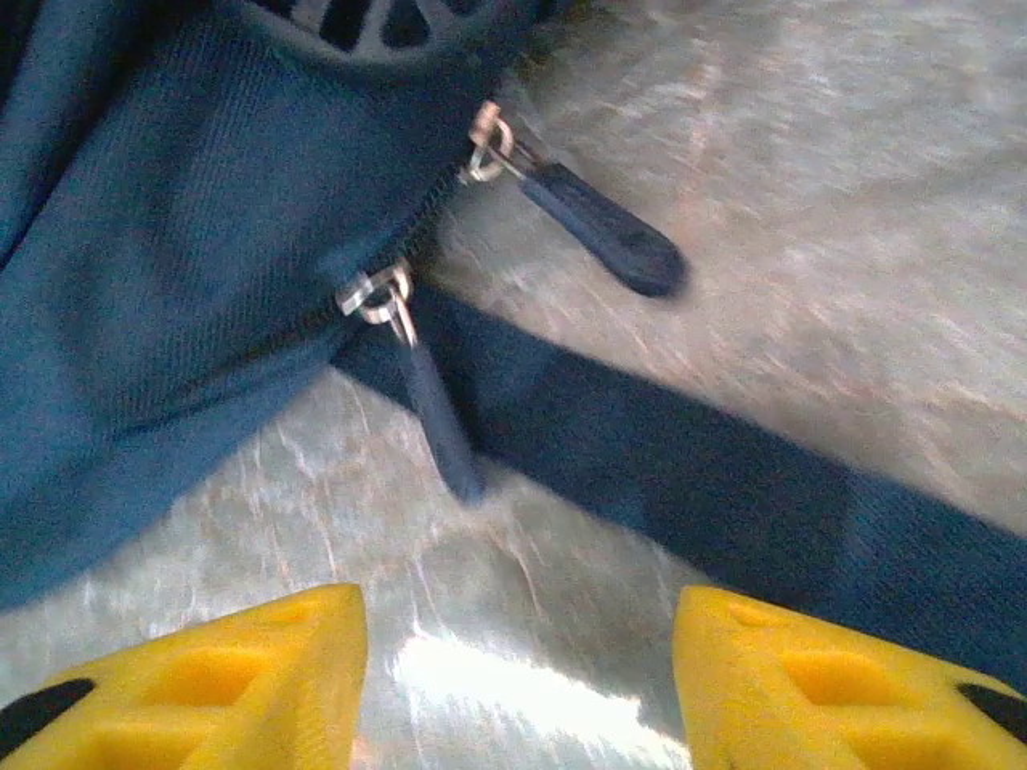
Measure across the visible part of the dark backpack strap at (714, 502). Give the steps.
Physical size ≈ 2.4 cm
Endpoints: (690, 562), (748, 423)
Apparent size = sqrt((748 - 690)^2 + (562 - 423)^2) = 151 px
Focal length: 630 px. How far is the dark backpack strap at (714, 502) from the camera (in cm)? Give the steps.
Distance from the camera = focal length * physical size / apparent size = 630 * 2.4 / 151 = 10.0 cm
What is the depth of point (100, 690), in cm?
6.2
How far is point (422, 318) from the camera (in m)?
0.122
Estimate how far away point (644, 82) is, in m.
0.109
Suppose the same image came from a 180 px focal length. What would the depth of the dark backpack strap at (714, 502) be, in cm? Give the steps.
Distance from the camera = focal length * physical size / apparent size = 180 * 2.4 / 151 = 2.9 cm
